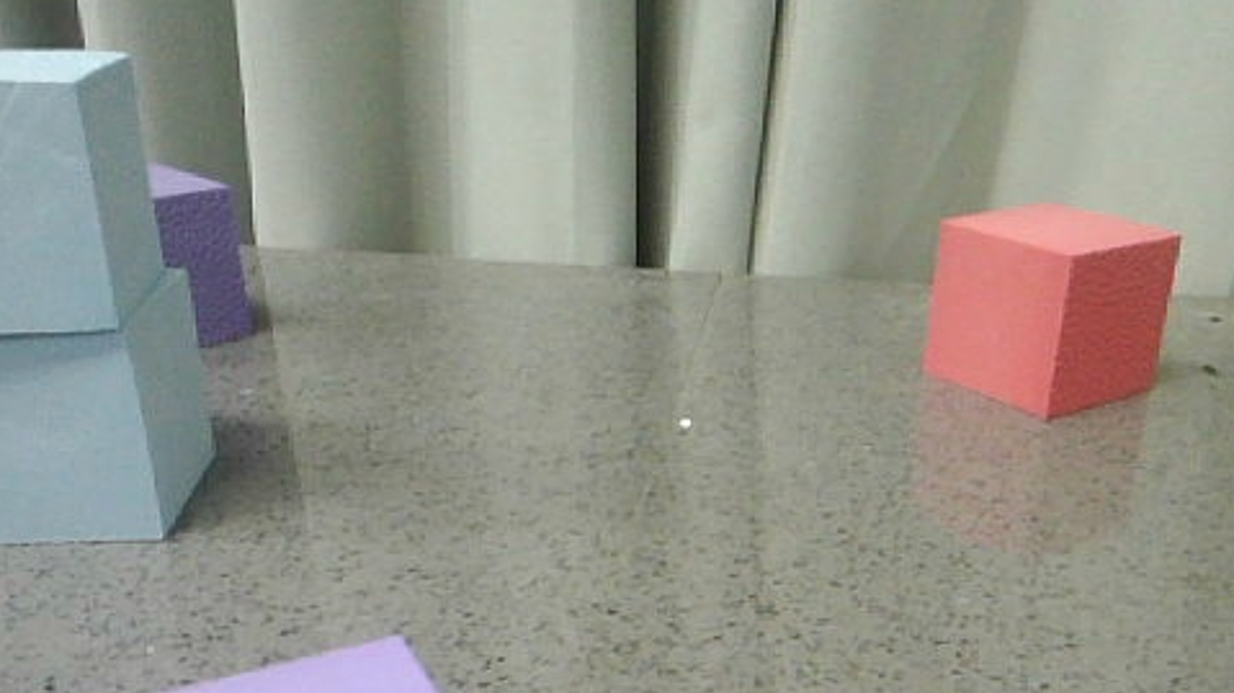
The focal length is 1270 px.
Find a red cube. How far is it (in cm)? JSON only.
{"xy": [1049, 294], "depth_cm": 44.1}
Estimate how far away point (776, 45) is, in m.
0.590
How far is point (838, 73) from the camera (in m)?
0.583
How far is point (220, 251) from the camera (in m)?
0.497
